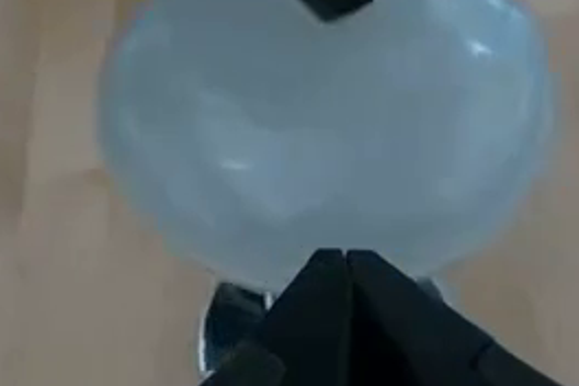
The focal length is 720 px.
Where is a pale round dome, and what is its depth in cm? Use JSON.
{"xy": [308, 132], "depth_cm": 14.1}
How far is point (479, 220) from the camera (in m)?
0.137
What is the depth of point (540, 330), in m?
0.274
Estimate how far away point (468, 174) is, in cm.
13.6
